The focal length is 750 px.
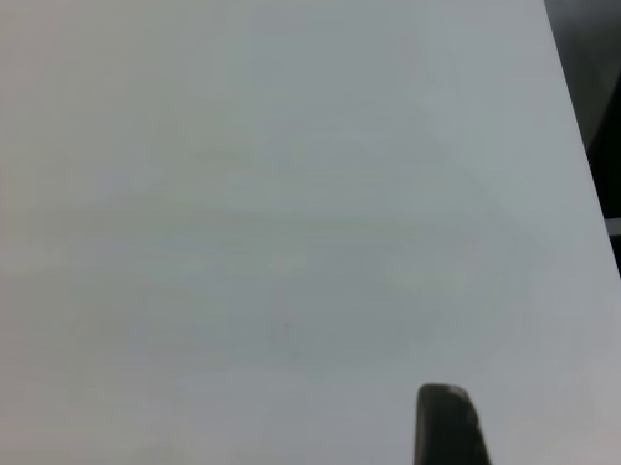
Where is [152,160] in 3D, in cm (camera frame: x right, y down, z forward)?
(-11.7, -5.3, 55.6)

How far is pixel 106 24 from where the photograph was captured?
0.622 m

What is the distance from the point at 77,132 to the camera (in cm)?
56.4

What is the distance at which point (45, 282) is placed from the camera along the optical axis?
500 millimetres

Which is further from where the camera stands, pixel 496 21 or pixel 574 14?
pixel 574 14

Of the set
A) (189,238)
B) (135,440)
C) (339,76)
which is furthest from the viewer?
(339,76)

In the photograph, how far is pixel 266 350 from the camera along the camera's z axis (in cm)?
48.7

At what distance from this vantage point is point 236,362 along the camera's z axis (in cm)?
48.2

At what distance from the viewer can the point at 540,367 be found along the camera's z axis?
49.6cm

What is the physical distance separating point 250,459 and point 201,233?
0.160 m

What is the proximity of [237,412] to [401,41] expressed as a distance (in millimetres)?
343

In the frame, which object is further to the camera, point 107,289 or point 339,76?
point 339,76

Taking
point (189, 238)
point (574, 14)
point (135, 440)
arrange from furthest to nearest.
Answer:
point (574, 14)
point (189, 238)
point (135, 440)

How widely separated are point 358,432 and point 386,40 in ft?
1.095

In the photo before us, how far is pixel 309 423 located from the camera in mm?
465

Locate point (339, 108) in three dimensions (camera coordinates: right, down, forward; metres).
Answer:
(0.023, -0.098, 0.595)

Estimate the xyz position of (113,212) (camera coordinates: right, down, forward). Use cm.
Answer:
(-13.9, -1.4, 53.1)

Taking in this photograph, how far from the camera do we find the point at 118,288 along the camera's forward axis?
0.502 metres

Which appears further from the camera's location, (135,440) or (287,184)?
(287,184)

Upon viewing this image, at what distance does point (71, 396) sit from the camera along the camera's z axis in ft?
1.518

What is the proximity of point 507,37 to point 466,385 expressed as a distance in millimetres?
316

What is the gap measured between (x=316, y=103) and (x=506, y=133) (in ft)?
0.493

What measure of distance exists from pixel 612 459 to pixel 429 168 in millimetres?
234
